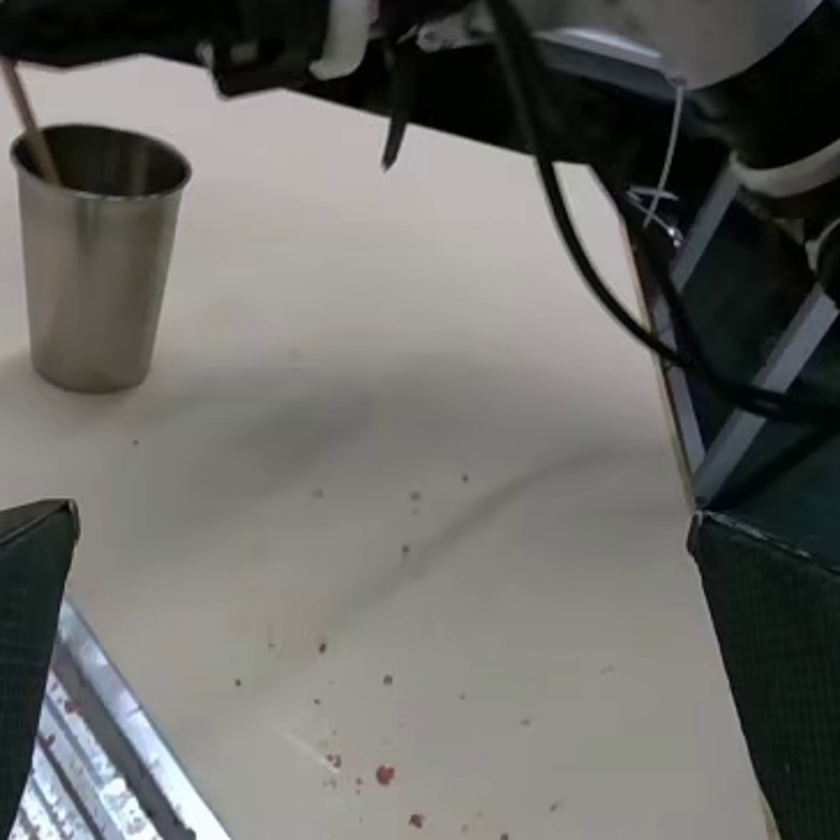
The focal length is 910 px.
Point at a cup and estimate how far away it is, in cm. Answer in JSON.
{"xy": [95, 229], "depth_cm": 30.3}
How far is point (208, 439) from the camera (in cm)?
34.7
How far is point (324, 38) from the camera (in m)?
0.26
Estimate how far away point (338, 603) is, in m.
0.29
